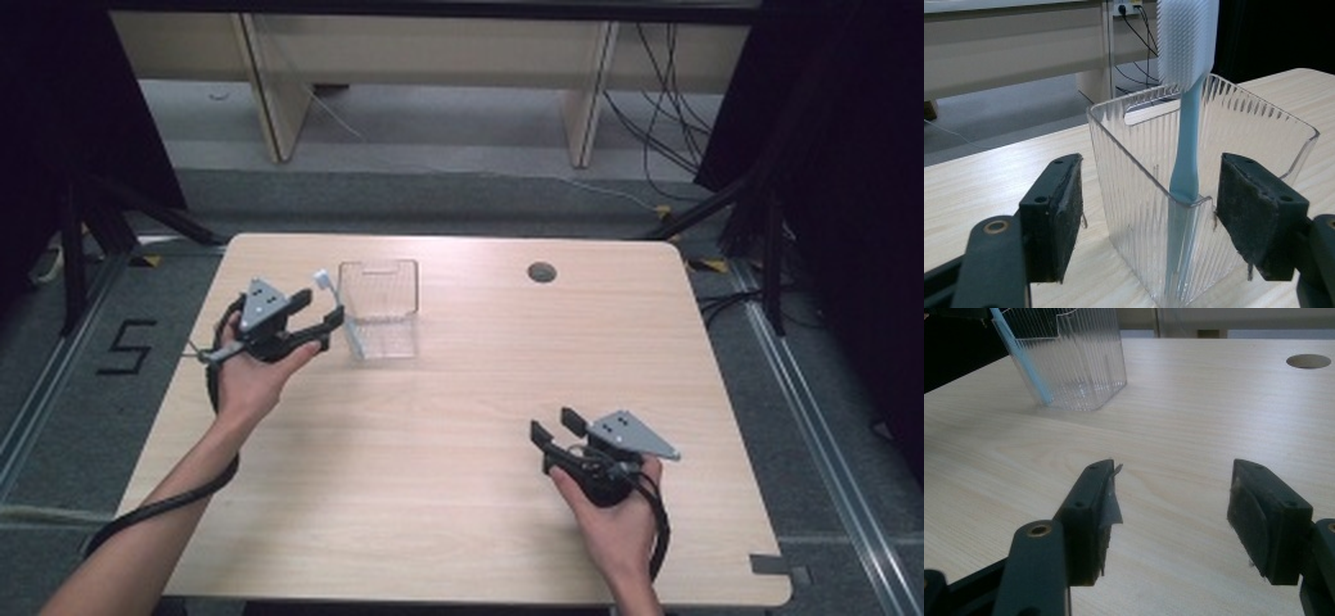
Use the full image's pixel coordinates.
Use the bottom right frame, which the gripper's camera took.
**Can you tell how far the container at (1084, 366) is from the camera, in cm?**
29.2 cm.

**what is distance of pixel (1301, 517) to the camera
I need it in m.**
0.066 m.

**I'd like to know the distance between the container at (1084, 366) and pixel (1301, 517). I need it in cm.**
26.8 cm.

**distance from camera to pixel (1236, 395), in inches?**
11.8 in.

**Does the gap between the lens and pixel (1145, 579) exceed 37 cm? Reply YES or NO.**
NO.

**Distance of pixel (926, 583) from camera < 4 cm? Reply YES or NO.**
NO.

